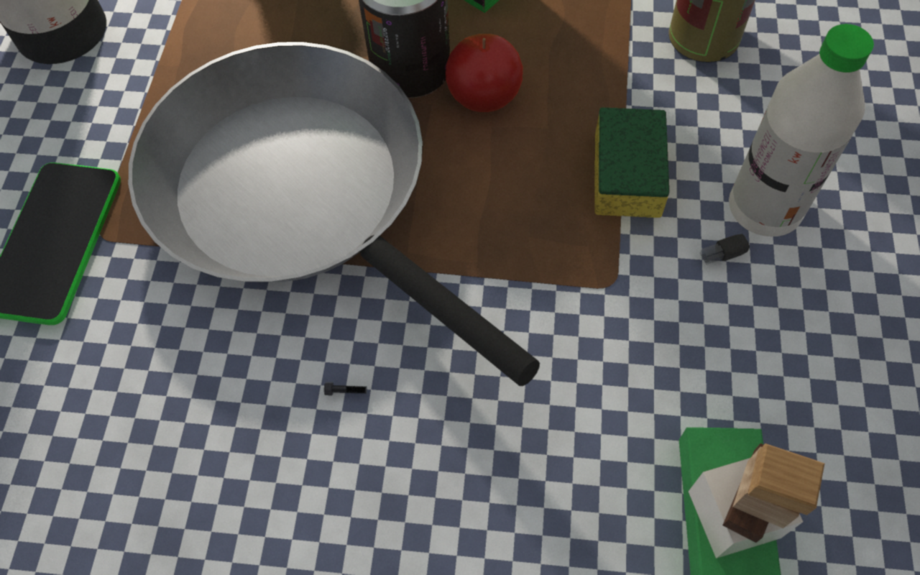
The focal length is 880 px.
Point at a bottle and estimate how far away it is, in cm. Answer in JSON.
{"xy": [802, 135], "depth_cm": 61.3}
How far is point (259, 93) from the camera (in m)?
0.794
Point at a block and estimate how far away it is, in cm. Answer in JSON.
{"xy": [786, 479], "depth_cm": 48.7}
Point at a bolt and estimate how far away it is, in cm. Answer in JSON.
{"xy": [343, 389], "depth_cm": 66.3}
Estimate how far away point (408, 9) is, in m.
0.705
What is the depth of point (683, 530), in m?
0.615
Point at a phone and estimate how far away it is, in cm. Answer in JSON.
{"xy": [54, 241], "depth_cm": 72.9}
